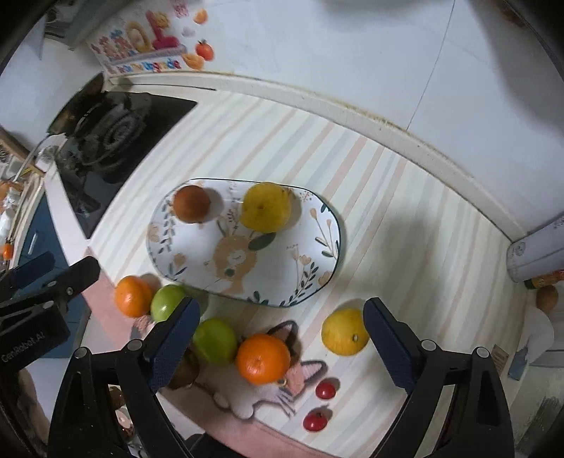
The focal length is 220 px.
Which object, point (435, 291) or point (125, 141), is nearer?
point (435, 291)

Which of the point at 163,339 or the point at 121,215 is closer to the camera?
the point at 163,339

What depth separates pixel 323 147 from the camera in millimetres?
340

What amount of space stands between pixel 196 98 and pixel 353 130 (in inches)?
15.09

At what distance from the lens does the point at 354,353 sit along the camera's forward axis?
0.684ft

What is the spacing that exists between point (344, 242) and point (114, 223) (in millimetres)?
420

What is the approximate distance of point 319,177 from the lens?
323mm

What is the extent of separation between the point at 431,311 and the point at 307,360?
0.625ft

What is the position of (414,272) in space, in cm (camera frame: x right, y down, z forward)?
(19.1, 4.7, 26.5)

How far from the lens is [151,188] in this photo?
1.156 feet

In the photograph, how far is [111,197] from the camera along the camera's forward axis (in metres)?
0.359

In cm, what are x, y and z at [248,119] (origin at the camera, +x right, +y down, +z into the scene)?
(-6.2, -23.5, 37.8)

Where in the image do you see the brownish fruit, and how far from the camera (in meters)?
(183, 370), 0.209 meters

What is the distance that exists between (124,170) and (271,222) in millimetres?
384

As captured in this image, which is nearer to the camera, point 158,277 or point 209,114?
point 158,277

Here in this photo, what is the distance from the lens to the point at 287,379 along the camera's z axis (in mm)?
241

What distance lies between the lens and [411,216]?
0.951 ft

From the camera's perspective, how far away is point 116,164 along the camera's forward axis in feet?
1.253
